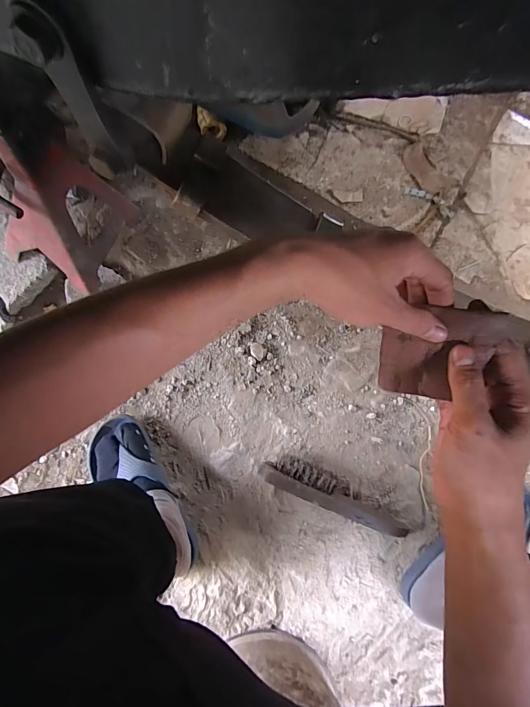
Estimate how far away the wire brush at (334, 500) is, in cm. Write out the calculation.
Edges: (258, 469), (408, 532)
Physical span parallel to the image plane ~ 25.2 cm
Span in pixels = sqrt((408 - 258)**2 + (532 - 469)**2) = 163 px
Focal length ~ 370 px
Depth = focal length * physical span / span in pixels = 370 * 25.2 / 163 = 57.2 cm
